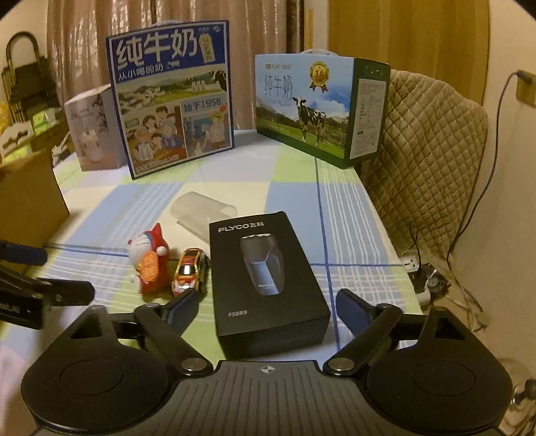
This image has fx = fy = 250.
Turning the picture 90 degrees anticlockwise into portrait, which half would hold the cat figurine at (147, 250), the bottom or top?
Answer:
Bottom
Suppose the planner flips the frame vertically. Which side, right or left, holds the quilted beige headboard at (419, 182)?
Answer:
Right
If claim one is that the cardboard box at (322, 105) is narrower than the black box at (270, 308) and claim two is that the cardboard box at (322, 105) is wider than the black box at (270, 308), which is accurate, claim one or claim two?
Answer:
Claim two
To push the cat figurine aside, should the gripper travel along the left or right part of the frame?
Answer:
Left
If both sat the same distance from one lamp, which of the cardboard box at (322, 105) or the cat figurine would cast the larger shadow?
Answer:
The cardboard box
